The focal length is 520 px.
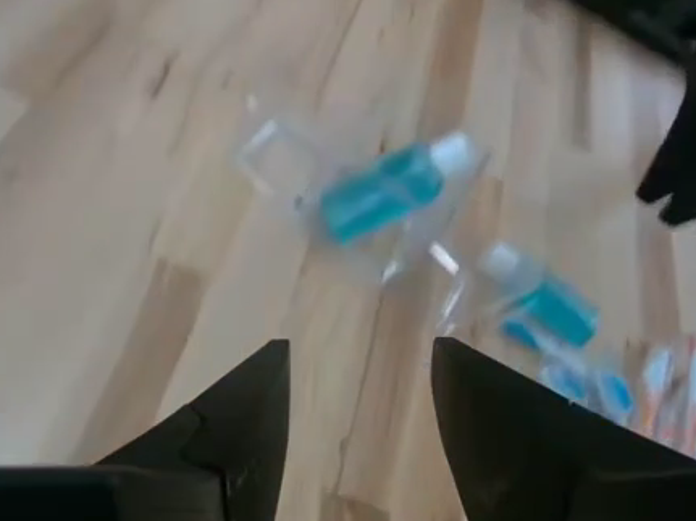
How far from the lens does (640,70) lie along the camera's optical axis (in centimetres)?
58.7

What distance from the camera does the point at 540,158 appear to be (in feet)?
1.48

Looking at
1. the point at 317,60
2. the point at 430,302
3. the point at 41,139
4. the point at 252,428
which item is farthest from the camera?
the point at 317,60

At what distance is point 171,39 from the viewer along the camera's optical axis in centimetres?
34.5

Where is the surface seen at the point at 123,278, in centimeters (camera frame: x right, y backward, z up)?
(-11.7, -26.7, -0.9)

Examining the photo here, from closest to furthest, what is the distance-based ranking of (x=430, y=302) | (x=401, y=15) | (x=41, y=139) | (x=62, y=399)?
(x=62, y=399) → (x=41, y=139) → (x=430, y=302) → (x=401, y=15)

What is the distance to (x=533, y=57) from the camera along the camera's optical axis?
512 millimetres

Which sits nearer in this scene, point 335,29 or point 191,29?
point 191,29

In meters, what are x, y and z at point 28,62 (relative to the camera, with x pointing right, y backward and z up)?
(-0.187, -0.295, 0.116)

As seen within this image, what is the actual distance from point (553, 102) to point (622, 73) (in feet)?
0.44

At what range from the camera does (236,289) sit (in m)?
0.29

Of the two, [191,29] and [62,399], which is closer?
[62,399]

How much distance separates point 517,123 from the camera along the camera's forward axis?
0.46m

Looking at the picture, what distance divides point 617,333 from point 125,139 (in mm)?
367

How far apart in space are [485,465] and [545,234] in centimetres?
36.0

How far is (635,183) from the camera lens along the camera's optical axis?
492mm

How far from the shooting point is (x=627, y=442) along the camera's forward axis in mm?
64

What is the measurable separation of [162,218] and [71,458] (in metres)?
0.13

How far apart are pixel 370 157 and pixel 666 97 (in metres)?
0.40

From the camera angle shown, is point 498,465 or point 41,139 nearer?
point 498,465

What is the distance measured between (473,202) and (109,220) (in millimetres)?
254

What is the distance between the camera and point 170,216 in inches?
11.50

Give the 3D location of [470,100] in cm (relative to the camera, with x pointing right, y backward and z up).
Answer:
(10.2, -44.6, 13.4)
